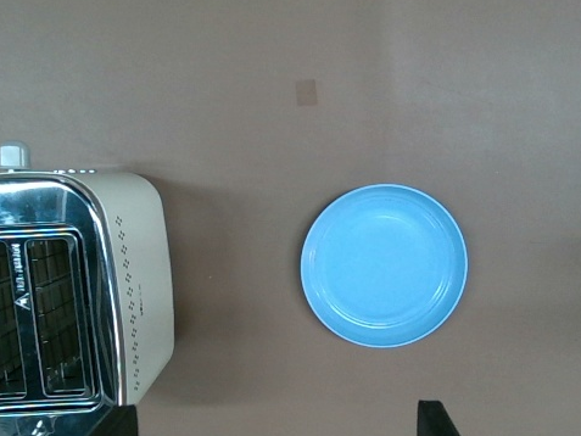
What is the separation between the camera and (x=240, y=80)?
0.560 metres

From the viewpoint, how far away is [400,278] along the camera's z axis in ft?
1.871

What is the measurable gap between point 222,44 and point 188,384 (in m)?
0.419

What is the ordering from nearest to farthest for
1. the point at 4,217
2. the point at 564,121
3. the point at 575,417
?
the point at 4,217 → the point at 564,121 → the point at 575,417

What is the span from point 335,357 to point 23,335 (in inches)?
13.69

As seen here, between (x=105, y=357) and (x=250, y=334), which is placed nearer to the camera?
(x=105, y=357)

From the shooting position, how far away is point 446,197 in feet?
1.861

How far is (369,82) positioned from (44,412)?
0.473 meters

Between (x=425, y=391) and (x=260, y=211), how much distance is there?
31.4 centimetres

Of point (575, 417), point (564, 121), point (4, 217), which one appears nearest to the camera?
point (4, 217)

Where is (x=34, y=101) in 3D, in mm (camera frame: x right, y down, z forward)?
(-300, -136, 569)

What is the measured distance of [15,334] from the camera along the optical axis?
42.1 centimetres

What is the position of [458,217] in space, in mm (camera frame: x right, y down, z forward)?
(206, -1, 569)

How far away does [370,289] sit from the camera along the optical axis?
573mm

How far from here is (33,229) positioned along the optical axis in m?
0.398

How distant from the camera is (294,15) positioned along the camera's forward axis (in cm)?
55.0

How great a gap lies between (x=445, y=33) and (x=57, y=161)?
482 mm

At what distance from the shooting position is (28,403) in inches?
16.31

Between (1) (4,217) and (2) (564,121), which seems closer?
(1) (4,217)

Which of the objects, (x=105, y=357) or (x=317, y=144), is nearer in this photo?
(x=105, y=357)

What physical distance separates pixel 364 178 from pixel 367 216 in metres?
0.046

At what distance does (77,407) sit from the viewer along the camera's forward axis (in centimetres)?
41.5

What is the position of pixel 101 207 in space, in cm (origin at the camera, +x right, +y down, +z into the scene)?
(-15.9, -0.8, 40.5)
